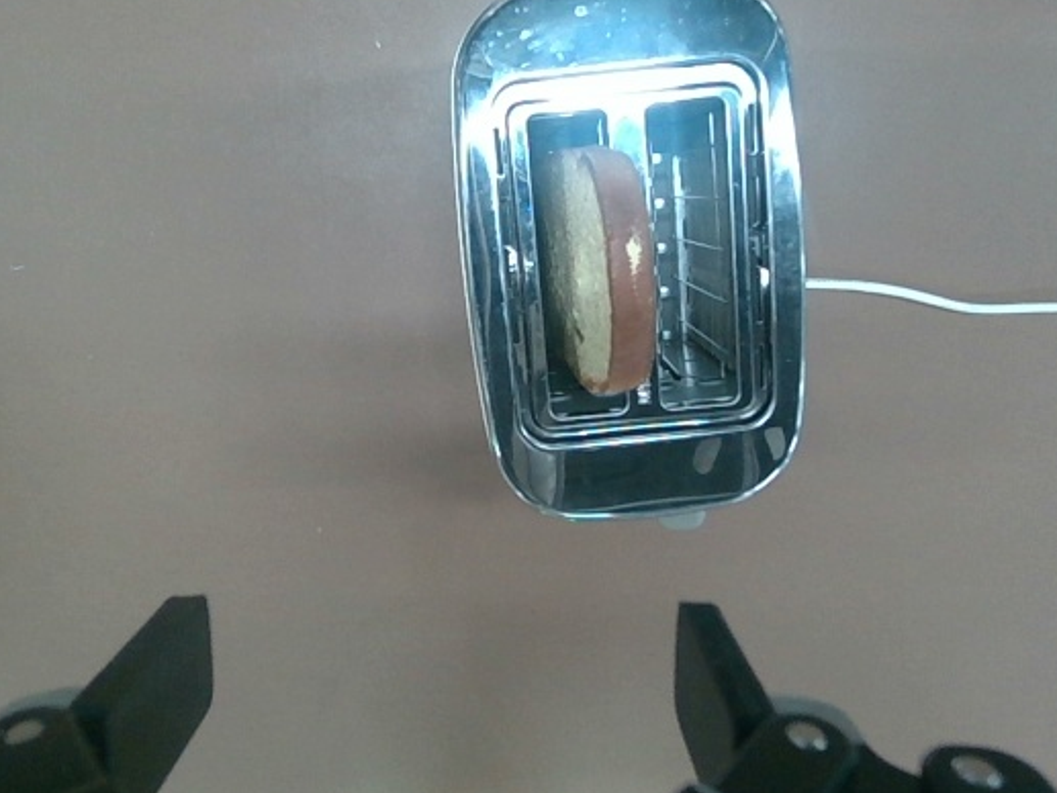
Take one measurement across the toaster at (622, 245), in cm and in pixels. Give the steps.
Real size ≈ 15.4 cm
Opposite edges: (462, 259), (800, 231)
Apparent size = √((800 − 462)² + (259 − 231)²) = 339 px
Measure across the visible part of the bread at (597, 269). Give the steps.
Real size ≈ 10.2 cm
Opposite edges: (586, 147), (610, 393)
Apparent size = √((610 − 586)² + (393 − 147)²) = 247 px
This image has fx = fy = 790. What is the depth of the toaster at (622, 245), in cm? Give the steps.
Depth = focal length × real size ÷ apparent size = 790 × 15.4 ÷ 339 = 35.9 cm
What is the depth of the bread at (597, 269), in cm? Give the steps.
Depth = focal length × real size ÷ apparent size = 790 × 10.2 ÷ 247 = 32.6 cm
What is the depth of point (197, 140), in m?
0.531
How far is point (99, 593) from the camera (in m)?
0.587
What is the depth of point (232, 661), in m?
0.595
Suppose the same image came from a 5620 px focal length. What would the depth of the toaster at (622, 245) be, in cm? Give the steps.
Depth = focal length × real size ÷ apparent size = 5620 × 15.4 ÷ 339 = 255.3 cm
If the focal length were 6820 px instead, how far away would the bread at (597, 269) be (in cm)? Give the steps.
Depth = focal length × real size ÷ apparent size = 6820 × 10.2 ÷ 247 = 281.6 cm
